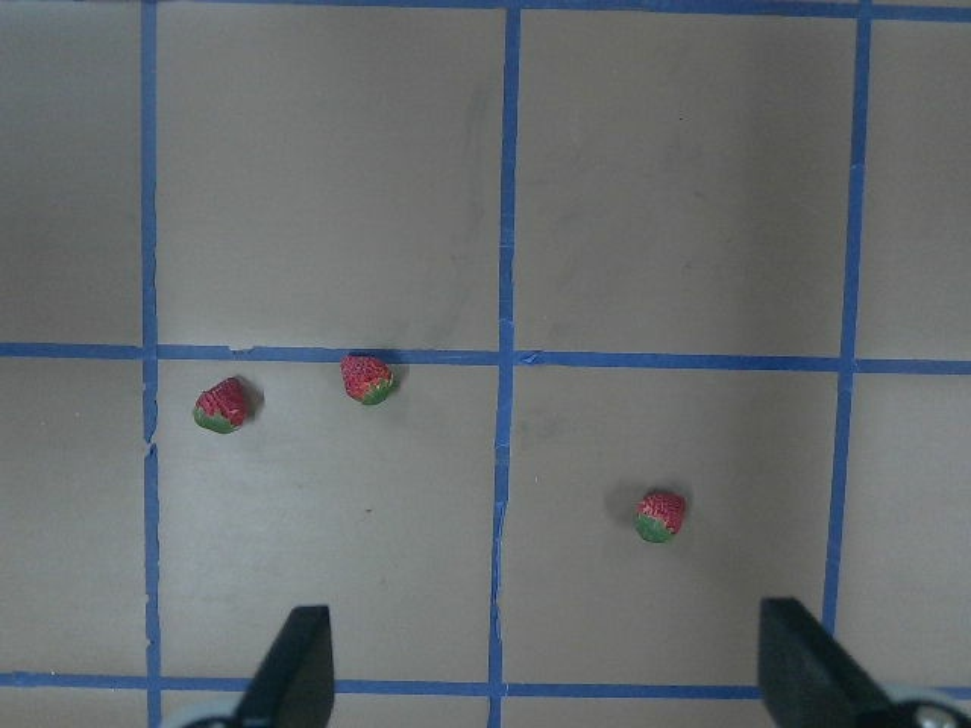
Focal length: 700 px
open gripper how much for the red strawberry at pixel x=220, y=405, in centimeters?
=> 3
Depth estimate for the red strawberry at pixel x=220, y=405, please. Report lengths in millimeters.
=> 457
